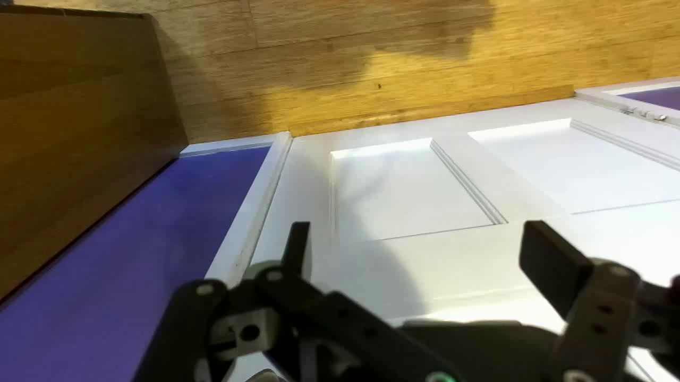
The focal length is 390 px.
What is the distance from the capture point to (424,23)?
0.982 metres

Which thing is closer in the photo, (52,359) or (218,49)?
(52,359)

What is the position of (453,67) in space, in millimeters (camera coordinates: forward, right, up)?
(1022, 292, 329)

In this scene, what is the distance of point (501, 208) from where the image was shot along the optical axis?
0.595 metres

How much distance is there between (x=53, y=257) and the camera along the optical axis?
0.672 metres

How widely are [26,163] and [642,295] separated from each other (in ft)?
2.623

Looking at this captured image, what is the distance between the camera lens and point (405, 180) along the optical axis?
76.1 cm

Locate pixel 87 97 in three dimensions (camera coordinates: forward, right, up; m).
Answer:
(0.793, -0.517, 0.195)

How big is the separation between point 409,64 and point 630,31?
21.84 inches

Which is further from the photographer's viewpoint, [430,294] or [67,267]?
[67,267]

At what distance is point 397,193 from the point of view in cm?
71.1

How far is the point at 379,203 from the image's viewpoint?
68.4cm

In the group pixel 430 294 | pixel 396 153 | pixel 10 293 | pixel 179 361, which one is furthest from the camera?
pixel 396 153

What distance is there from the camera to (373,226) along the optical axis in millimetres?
610

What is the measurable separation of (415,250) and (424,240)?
0.081 feet

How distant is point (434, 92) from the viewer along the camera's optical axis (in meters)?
1.050

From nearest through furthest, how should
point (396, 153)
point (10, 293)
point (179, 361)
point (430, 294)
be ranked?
point (179, 361) < point (430, 294) < point (10, 293) < point (396, 153)

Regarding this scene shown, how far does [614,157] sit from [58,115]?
3.318ft

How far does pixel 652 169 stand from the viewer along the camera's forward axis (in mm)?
650

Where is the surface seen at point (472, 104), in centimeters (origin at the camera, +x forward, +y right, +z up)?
(106.2, 35.3, 24.2)

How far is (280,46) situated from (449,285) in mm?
825

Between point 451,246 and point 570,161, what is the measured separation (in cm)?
37.0

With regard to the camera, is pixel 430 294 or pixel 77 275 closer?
pixel 430 294
